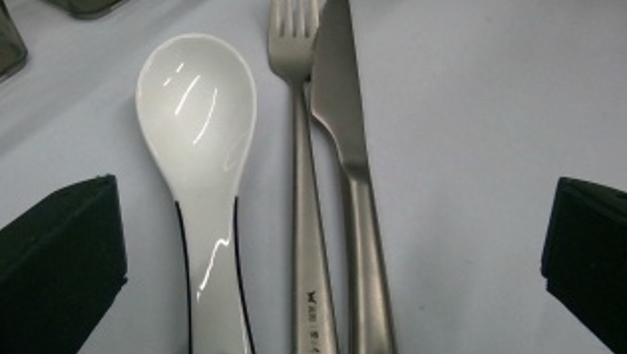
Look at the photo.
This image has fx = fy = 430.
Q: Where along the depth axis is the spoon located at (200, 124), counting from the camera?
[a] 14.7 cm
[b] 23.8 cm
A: [a] 14.7 cm
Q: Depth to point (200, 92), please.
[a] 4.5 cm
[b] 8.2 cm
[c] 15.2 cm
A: [c] 15.2 cm
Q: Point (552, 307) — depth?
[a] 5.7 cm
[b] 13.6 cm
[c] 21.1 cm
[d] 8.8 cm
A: [b] 13.6 cm
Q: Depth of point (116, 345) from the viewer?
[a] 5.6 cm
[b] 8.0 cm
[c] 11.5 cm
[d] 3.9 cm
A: [c] 11.5 cm
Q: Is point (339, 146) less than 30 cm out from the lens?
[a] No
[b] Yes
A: [b] Yes
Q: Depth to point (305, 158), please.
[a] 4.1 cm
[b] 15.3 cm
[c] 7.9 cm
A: [b] 15.3 cm
